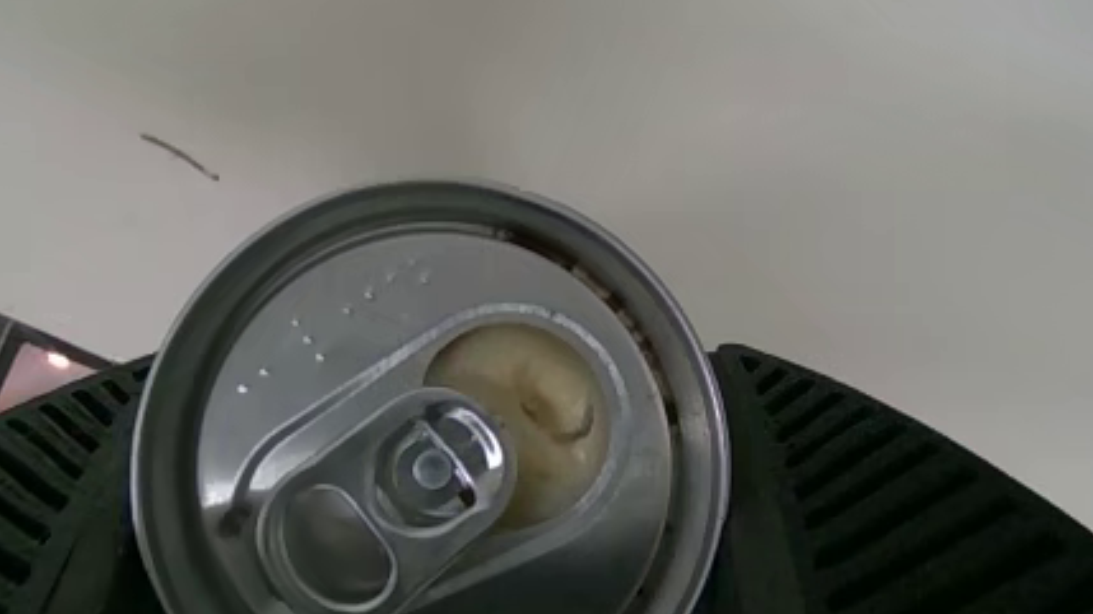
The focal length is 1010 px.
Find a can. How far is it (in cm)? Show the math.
Pixel: (431, 485)
Edges: (133, 476), (727, 476)
Size in pixels = 727 - 133 = 594 px
Real size ≈ 5.4 cm
Depth = focal length · real size / size in pixels = 1010 · 5.4 / 594 = 9.2 cm
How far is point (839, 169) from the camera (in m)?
0.266
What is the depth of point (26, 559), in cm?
8.2
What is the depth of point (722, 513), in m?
0.091
